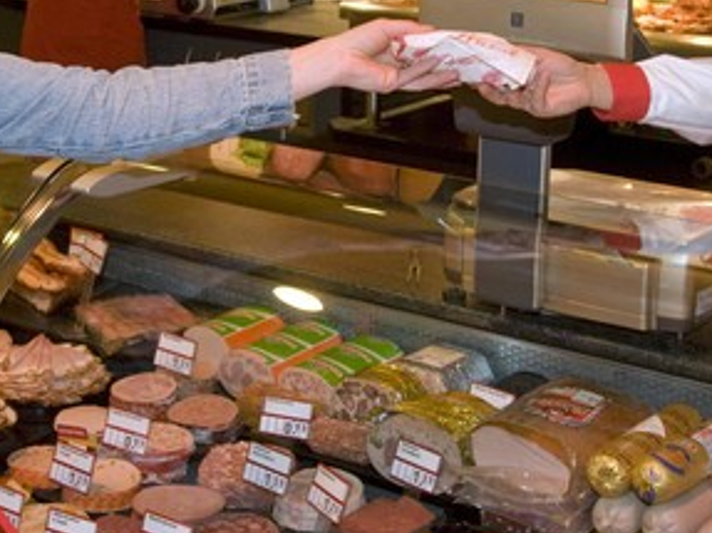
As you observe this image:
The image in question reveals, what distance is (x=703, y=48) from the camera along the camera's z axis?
5832 mm

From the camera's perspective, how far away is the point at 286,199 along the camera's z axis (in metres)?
3.07

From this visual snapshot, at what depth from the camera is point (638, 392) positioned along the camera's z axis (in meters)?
2.74

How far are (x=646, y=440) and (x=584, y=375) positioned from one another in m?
0.24

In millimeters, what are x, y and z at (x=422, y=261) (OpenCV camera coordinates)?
(114, -9, 2941)

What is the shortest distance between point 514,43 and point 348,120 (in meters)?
3.37

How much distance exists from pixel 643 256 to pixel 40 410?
44.8 inches

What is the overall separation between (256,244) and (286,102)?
729mm

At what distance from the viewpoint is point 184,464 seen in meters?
2.96

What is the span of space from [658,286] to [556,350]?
0.67ft

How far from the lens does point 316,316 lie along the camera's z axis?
306cm

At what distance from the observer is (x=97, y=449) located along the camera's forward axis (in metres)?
2.94

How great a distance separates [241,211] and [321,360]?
1.73ft

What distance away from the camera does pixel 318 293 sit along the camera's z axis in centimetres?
305

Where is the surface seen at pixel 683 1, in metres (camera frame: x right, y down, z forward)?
(1.20, -0.97, 6.29)

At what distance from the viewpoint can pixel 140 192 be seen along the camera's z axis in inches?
135

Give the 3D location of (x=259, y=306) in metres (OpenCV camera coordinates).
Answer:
(-0.18, 0.07, 3.13)

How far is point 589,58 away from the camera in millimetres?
3449
